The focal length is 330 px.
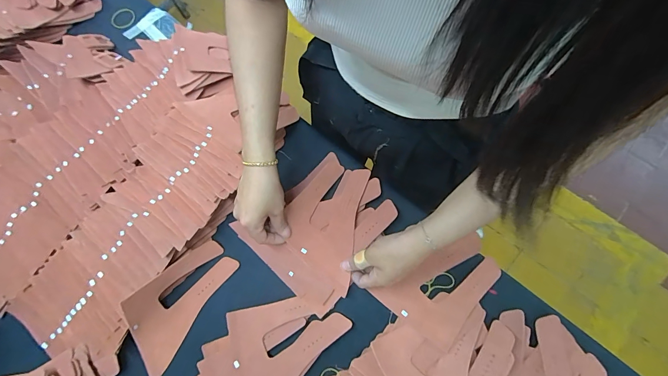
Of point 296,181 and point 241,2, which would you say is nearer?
point 241,2

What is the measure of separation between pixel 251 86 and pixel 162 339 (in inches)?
14.69

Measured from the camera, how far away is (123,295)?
426 millimetres

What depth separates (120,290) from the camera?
0.43 meters

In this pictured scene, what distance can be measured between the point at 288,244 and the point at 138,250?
0.693 ft

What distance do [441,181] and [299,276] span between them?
24.5 centimetres

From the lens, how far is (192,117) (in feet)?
1.67

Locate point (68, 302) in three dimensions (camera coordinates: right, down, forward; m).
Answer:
(-0.376, 0.161, 0.440)

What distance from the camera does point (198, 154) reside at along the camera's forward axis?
0.49 m

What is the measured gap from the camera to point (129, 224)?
0.46 metres

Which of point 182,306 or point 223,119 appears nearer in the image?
point 182,306

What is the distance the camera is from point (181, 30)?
59.6cm

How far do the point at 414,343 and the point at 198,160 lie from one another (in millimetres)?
401

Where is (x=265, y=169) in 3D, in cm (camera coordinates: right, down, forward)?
(-8.9, -2.4, 41.7)

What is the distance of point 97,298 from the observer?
434 millimetres

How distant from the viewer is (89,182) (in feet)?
1.60

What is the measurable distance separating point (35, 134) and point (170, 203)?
0.27 metres

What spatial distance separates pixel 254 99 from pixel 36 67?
1.479 ft

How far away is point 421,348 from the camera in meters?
0.44

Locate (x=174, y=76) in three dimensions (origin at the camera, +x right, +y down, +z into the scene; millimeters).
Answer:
(-277, -193, 551)

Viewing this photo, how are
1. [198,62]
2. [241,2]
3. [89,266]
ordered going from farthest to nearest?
[198,62]
[89,266]
[241,2]

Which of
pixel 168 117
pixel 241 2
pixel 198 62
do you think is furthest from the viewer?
pixel 198 62
